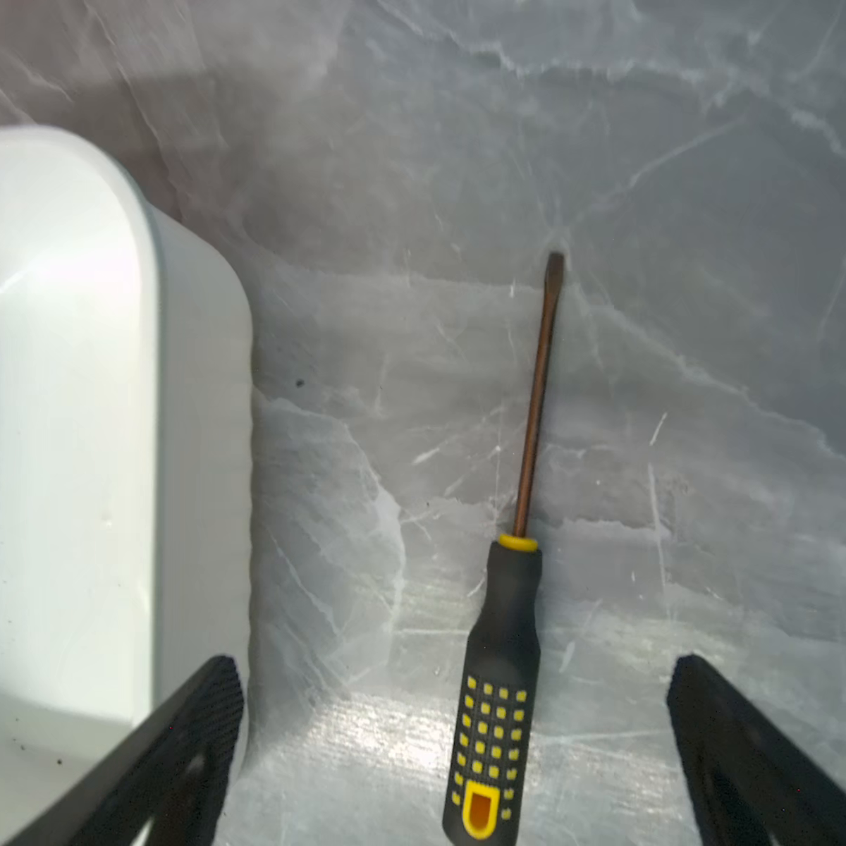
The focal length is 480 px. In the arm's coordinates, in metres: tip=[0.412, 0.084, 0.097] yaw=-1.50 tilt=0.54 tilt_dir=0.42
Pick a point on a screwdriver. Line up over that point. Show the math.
Screwdriver: at (490, 744)
Where the gripper would land: (502, 574)
Error right in the image ~ -0.002 m
Error up in the image ~ -0.047 m
Image right, in the arm's axes = (cos(yaw), sin(yaw)) = (cos(-1.50), sin(-1.50)) = (0.071, -0.997)
Image up, in the arm's axes = (-sin(yaw), cos(yaw)) = (0.997, 0.071)
Move = error right * image right + error up * image up = -0.002 * (0.071, -0.997) + (-0.047) * (0.997, 0.071) = (-0.047, -0.001) m
New position = tip + move = (0.412, 0.084) + (-0.047, -0.001) = (0.365, 0.083) m
Length of the move = sqrt((-0.047)**2 + (-0.001)**2) = 0.047 m
Lined up to begin with (within 0.02 m)? 0.047 >= 0.02, so no
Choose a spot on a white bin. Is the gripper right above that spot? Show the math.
White bin: at (29, 327)
Where the gripper would land: (502, 574)
Error right in the image ~ -0.216 m
Error up in the image ~ 0.091 m
Image right, in the arm's axes = (cos(yaw), sin(yaw)) = (cos(-1.50), sin(-1.50)) = (0.071, -0.997)
Image up, in the arm's axes = (-sin(yaw), cos(yaw)) = (0.997, 0.071)
Move = error right * image right + error up * image up = -0.216 * (0.071, -0.997) + 0.091 * (0.997, 0.071) = (0.075, 0.222) m
New position = tip + move = (0.412, 0.084) + (0.075, 0.222) = (0.487, 0.306) m
Length of the move = sqrt(0.075**2 + 0.222**2) = 0.234 m
Lined up (within 0.02 m)? 0.234 >= 0.02, so no
